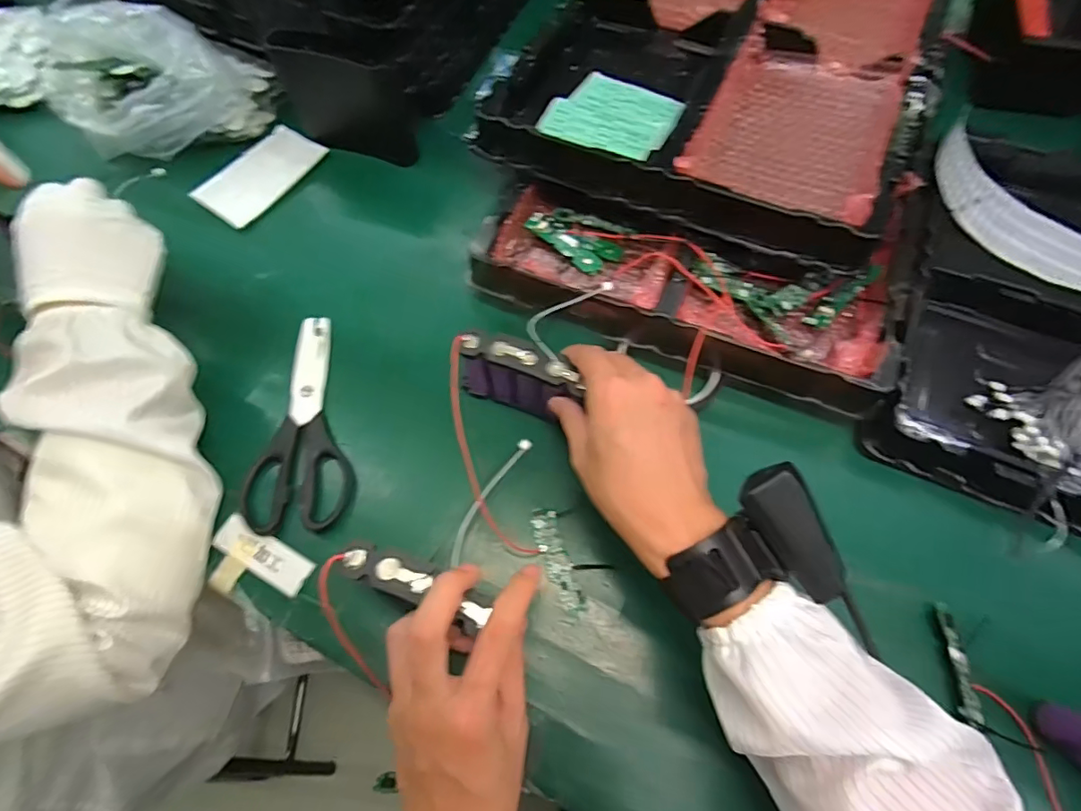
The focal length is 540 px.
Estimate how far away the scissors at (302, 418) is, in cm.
44.4
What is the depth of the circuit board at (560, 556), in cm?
39.2
